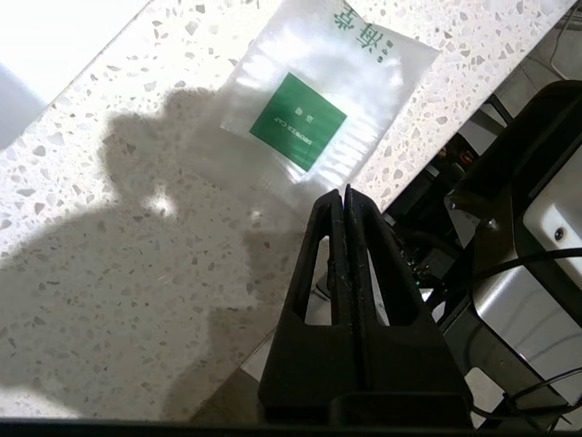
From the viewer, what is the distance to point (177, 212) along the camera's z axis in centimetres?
16.4

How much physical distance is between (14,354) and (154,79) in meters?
0.122

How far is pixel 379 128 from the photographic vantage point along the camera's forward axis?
0.161 m

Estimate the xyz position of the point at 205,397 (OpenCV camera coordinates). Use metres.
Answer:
(-0.039, 0.082, 0.181)

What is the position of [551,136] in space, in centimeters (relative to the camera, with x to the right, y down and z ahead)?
(23.0, -7.2, 33.8)

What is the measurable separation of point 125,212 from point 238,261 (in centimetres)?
5.0

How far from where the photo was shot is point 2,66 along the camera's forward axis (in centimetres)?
14.5

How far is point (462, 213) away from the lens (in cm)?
42.5

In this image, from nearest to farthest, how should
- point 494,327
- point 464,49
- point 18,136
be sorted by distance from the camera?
1. point 18,136
2. point 464,49
3. point 494,327

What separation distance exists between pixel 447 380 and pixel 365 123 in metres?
0.113

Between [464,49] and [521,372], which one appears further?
[521,372]

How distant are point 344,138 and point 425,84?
4.9 cm

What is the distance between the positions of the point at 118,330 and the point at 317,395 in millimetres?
126

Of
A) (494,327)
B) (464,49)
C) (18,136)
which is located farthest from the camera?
(494,327)

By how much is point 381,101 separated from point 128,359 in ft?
0.494

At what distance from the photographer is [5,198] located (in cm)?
15.2

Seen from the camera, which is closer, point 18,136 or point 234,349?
point 18,136

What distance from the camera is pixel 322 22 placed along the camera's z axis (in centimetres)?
14.5

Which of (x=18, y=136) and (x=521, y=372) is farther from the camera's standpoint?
(x=521, y=372)

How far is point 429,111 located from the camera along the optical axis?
0.177 meters

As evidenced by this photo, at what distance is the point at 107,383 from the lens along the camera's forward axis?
0.171 m

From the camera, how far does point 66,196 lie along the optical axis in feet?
0.510

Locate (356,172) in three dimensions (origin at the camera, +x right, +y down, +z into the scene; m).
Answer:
(0.028, -0.019, 0.167)
